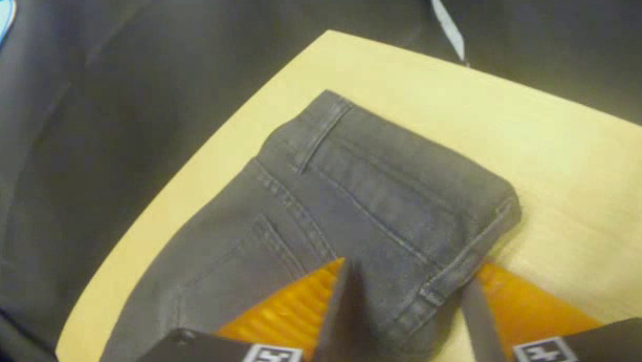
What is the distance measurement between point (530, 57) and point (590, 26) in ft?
0.474

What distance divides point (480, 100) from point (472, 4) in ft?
1.308

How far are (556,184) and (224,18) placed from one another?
0.635 metres

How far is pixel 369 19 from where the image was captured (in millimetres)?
656

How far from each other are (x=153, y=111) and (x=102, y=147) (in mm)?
137

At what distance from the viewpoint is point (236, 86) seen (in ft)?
2.159

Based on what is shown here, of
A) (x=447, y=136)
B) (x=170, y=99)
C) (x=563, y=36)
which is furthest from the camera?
(x=170, y=99)

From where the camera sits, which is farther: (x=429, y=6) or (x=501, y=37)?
(x=429, y=6)

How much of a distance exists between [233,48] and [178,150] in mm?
251

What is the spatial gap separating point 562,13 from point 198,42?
621 mm

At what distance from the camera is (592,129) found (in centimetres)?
14.5

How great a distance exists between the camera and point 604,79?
35.7 centimetres

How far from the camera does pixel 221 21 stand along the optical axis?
1.894 feet

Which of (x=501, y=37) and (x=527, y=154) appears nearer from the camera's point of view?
(x=527, y=154)

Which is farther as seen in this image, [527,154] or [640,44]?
[640,44]

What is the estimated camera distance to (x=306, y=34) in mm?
645

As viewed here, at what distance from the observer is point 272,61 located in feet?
2.154

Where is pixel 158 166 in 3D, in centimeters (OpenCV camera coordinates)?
(-33.6, -2.5, 65.3)

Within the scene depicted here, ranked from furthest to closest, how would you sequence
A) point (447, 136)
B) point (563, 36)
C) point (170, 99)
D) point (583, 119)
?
1. point (170, 99)
2. point (563, 36)
3. point (447, 136)
4. point (583, 119)

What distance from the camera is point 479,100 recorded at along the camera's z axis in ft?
0.687

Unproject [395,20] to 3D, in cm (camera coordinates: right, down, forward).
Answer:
(15.0, -39.5, 66.4)

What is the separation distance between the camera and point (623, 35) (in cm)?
27.5

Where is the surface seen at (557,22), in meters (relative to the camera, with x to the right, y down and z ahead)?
(0.327, -0.253, 0.356)
